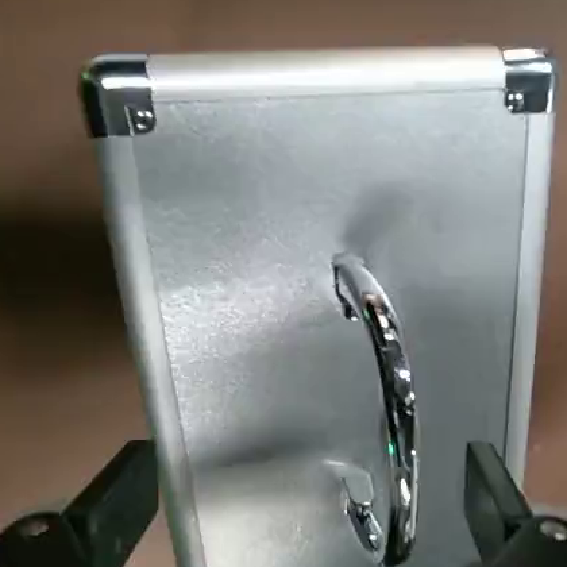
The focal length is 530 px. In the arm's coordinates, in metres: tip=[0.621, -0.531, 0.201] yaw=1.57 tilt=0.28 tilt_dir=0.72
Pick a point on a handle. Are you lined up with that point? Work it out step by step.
Handle: pixel (362, 299)
Going straight down, the gripper lands at: (301, 382)
Error right in the image ≈ 0.019 m
Error up in the image ≈ 0.039 m
Image right, in the arm's axes = (cos(yaw), sin(yaw)) = (cos(1.57), sin(1.57)) = (0.001, 1.000)
Image up, in the arm's axes = (-sin(yaw), cos(yaw)) = (-1.000, 0.001)
Move = error right × image right + error up × image up = 0.019 × (0.001, 1.000) + 0.039 × (-1.000, 0.001) = (-0.039, 0.019) m
Target = tip + move = (0.621, -0.531) + (-0.039, 0.019) = (0.582, -0.512) m
Distance to move = √((-0.039)² + 0.019²) = 0.043 m
Lined up (within 0.02 m)? 0.043 ≥ 0.02, so no
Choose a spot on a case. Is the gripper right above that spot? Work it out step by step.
Case: pixel (330, 215)
Going straight down, the gripper lands at: (301, 382)
Error right in the image ≈ 0.012 m
Error up in the image ≈ 0.061 m
Image right, in the arm's axes = (cos(yaw), sin(yaw)) = (cos(1.57), sin(1.57)) = (0.001, 1.000)
Image up, in the arm's axes = (-sin(yaw), cos(yaw)) = (-1.000, 0.001)
Move = error right × image right + error up × image up = 0.012 × (0.001, 1.000) + 0.061 × (-1.000, 0.001) = (-0.061, 0.012) m
Target = tip + move = (0.621, -0.531) + (-0.061, 0.012) = (0.560, -0.519) m
Distance to move = √((-0.061)² + 0.012²) = 0.062 m
Lined up (within 0.02 m)? 0.062 ≥ 0.02, so no
